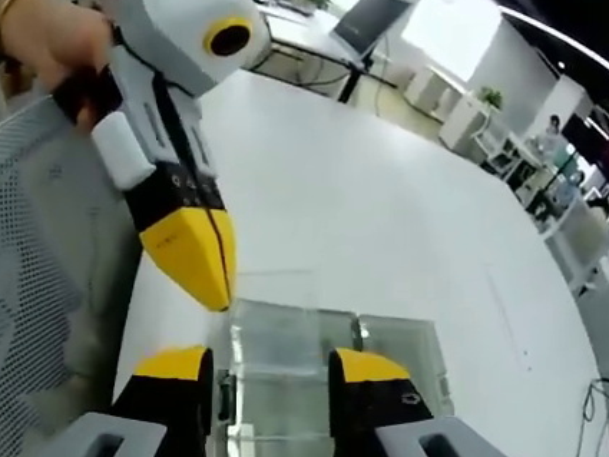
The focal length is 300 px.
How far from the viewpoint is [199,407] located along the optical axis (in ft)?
0.219

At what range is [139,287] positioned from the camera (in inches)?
9.39

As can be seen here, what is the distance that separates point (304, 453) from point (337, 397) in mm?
178

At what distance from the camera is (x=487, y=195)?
0.825m

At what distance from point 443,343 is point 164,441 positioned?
1.248 ft

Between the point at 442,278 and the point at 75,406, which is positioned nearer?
the point at 75,406

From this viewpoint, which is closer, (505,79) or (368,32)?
(368,32)

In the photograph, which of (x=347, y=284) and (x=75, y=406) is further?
(x=347, y=284)

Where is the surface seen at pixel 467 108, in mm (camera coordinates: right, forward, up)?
(2091, 3191, 1463)

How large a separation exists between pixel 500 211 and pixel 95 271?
0.981 m

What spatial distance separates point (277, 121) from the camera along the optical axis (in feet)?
1.783

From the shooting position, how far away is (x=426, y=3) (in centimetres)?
351.0

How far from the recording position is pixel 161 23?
0.103 metres

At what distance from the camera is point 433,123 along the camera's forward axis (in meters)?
4.177

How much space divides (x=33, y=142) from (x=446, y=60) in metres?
5.462

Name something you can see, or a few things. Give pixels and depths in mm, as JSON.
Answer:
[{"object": "box", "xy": [393, 345], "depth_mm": 279}]

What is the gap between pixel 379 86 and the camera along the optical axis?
4297 millimetres

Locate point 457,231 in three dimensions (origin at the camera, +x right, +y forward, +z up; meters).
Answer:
(0.312, 0.560, -0.008)
